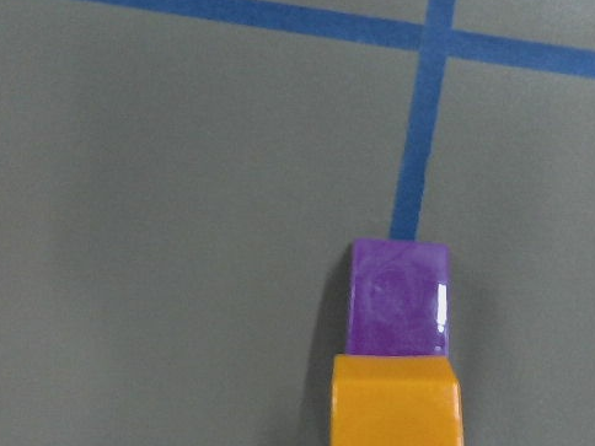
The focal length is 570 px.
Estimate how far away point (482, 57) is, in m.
0.204
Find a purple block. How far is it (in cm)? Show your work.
Position in the image: (398, 277)
Endpoints: (351, 296), (446, 300)
Size in pixels = √((446 - 351)² + (300 - 296)²) = 95 px
Real size ≈ 3.0 cm
Depth = focal length × real size / size in pixels = 570 × 3.0 / 95 = 18.0 cm
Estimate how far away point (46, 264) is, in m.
0.208
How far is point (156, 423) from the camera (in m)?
0.206
